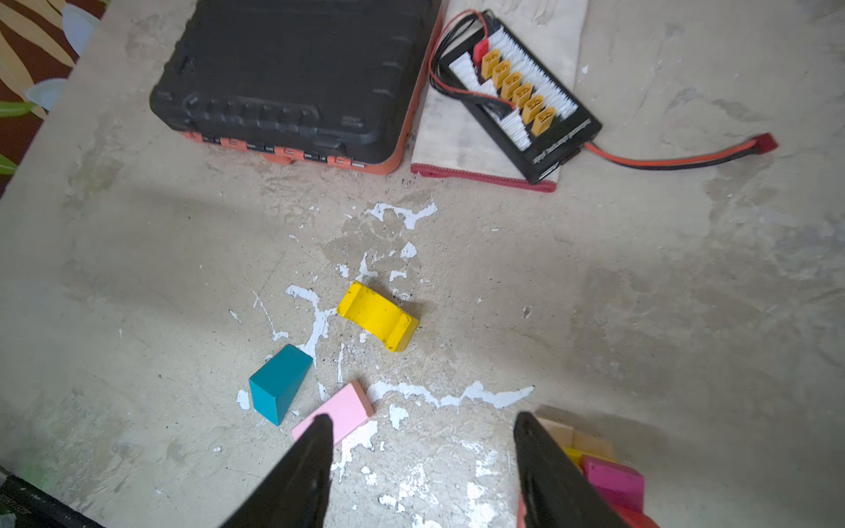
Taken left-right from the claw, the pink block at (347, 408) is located 5.5 cm left.
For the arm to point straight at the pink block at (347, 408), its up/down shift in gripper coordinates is 11.1 cm down.
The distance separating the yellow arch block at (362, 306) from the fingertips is 15.9 cm.
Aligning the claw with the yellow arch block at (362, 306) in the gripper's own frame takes 4.6 cm left and 5.4 cm down.
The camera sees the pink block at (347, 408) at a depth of 23.1 cm.
